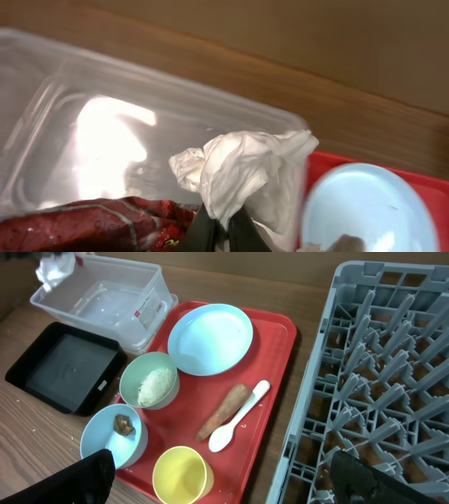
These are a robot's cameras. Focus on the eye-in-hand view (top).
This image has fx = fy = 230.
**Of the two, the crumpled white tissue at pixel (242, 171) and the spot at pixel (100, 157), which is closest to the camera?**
the crumpled white tissue at pixel (242, 171)

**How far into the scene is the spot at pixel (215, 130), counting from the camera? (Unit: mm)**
312 millimeters

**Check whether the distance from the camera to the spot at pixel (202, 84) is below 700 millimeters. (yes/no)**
yes

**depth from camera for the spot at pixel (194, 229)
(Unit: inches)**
2.6 inches

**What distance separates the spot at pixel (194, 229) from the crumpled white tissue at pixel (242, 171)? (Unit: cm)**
2.7 centimeters

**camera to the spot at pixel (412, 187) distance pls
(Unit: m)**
0.328 meters

